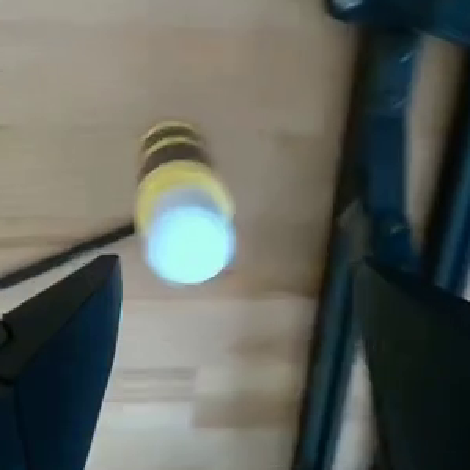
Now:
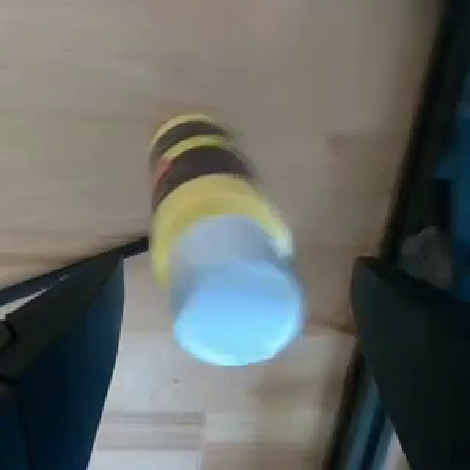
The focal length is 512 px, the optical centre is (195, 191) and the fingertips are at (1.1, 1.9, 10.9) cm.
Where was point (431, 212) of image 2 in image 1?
[356, 192]
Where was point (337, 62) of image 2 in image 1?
[278, 79]
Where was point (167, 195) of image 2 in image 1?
[142, 180]
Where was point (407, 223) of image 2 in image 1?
[341, 203]
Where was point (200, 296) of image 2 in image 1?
[169, 255]
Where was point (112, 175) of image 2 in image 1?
[109, 172]
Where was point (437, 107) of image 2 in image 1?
[357, 111]
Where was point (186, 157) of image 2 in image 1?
[159, 152]
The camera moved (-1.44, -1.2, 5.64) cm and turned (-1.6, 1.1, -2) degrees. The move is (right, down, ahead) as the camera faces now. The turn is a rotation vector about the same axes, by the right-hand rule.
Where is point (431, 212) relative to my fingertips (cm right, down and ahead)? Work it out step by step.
Same point in image 1: (356, 192)
Lens distortion: small
Without the rotation = (356, 192) rotated by (1.6, -1.1, 2) degrees = (345, 183)
Disparity in x = 345 - 431 = -86 px
Pixels from centre = 345 - 195 = 150 px
Depth = (focal length * move right - pixels from centre * move ahead) / disparity = (512 * (-1.44) - 150 * 5.64) / (-86) = (-737.28 - 846) / (-86) = -1583.28 / (-86) = 18.4 cm
Right of the camera = (x - centre x) * depth / focal length = (431 - 195) * 18.4 / 512 = 8.5 cm
Down from the camera = (y - centre y) * depth / focal length = (212 - 191) * 18.4 / 512 = 0.8 cm
From the fingertips = (right, down, depth) - fingertips = (8.5, 0.8, 18.4) - (1.1, 1.9, 10.9) = (7.4, -1.1, 7.5) cm
Between the fingers? no
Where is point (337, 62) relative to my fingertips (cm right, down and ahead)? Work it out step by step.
Same point in image 1: (278, 79)
Lens distortion: small
Without the rotation = (278, 79) rotated by (1.6, -1.1, 2) degrees = (273, 67)
Disparity in x = 273 - 337 = -64 px
Pixels from centre = 273 - 195 = 78 px
Depth = (focal length * move right - pixels from centre * move ahead) / disparity = (512 * (-1.44) - 78 * 5.64) / (-64) = (-737.28 - 439.92) / (-64) = -1177.2 / (-64) = 18.4 cm
Right of the camera = (x - centre x) * depth / focal length = (337 - 195) * 18.4 / 512 = 5.1 cm
Down from the camera = (y - centre y) * depth / focal length = (62 - 191) * 18.4 / 512 = -4.6 cm
From the fingertips = (right, down, depth) - fingertips = (5.1, -4.6, 18.4) - (1.1, 1.9, 10.9) = (4.0, -6.5, 7.5) cm
Between the fingers? no
